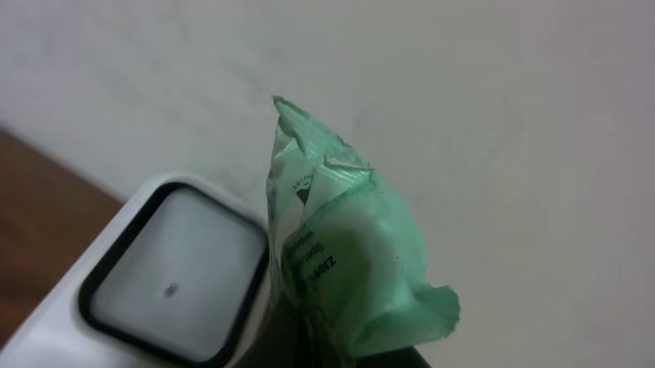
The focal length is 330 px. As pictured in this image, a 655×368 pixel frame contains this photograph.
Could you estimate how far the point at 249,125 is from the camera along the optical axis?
22.3 cm

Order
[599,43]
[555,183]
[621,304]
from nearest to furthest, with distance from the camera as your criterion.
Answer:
[599,43], [555,183], [621,304]

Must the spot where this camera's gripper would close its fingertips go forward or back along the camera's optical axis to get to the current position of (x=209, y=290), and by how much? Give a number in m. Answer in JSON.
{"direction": "forward", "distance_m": 0.073}

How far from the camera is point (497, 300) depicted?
0.896 ft

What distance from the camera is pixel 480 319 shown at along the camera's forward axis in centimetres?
28.5

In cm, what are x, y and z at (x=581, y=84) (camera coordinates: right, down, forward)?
(15.2, -5.8, 19.4)

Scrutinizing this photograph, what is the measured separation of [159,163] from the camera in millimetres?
241

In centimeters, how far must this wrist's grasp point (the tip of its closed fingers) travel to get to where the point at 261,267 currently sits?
10.1

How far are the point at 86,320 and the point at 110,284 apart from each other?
0.055 ft

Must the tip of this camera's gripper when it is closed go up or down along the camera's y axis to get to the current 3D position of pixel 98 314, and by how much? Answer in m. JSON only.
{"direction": "down", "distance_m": 0.020}

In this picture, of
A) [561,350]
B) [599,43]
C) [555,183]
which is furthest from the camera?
[561,350]

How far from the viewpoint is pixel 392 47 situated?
0.640ft

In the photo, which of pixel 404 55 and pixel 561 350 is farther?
pixel 561 350

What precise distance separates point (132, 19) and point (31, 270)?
162mm

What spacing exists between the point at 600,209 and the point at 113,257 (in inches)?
11.80

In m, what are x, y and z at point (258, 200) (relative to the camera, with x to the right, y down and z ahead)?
(-0.049, 0.014, 0.248)

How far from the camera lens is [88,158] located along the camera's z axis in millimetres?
244

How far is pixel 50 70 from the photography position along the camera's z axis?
0.218 m

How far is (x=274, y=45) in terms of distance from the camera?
0.658 feet

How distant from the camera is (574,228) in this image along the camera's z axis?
23.7cm

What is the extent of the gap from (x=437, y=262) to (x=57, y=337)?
0.233 metres

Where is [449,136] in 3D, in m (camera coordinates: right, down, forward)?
(0.081, -0.030, 0.215)

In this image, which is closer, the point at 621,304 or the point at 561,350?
the point at 621,304

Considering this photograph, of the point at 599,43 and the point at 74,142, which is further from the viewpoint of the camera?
the point at 74,142

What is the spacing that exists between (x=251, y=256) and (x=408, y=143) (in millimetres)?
123

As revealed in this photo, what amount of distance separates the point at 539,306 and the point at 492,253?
73 mm

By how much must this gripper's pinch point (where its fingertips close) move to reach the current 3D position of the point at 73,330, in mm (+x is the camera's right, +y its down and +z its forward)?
(-98, 23, 34)
